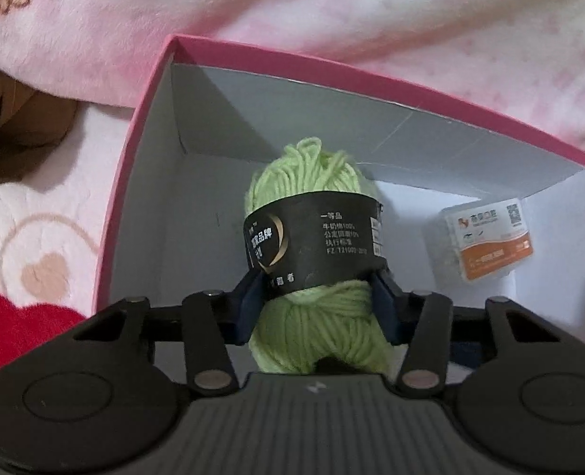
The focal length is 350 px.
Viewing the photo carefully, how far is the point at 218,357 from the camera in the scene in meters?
0.07

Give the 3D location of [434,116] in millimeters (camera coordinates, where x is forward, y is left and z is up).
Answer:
(161, -72, 60)

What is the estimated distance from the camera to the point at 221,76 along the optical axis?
0.14 meters

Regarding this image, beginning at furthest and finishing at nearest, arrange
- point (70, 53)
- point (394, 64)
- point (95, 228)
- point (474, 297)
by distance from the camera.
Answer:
1. point (474, 297)
2. point (95, 228)
3. point (394, 64)
4. point (70, 53)

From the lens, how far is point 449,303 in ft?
0.31

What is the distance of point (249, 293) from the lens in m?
0.12

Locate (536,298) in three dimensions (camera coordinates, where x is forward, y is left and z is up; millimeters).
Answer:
(239, -199, -57)

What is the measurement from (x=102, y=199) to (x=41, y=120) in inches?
2.82

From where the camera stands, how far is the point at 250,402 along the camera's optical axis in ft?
0.19

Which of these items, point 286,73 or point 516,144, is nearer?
point 286,73

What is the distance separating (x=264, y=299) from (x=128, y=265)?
5.2cm

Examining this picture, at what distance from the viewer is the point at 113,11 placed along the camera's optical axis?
116 mm

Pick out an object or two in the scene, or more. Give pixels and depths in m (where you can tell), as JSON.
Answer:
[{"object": "black paper band", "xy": [311, 241]}, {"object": "open pink box", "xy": [120, 205], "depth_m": 0.104}, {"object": "bed sheet", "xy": [2, 243]}]

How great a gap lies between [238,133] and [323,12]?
8.2 centimetres

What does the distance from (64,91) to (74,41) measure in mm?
40

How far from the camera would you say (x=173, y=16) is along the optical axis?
126 mm

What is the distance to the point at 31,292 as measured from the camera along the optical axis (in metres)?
0.17

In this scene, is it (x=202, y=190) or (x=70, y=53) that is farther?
(x=202, y=190)
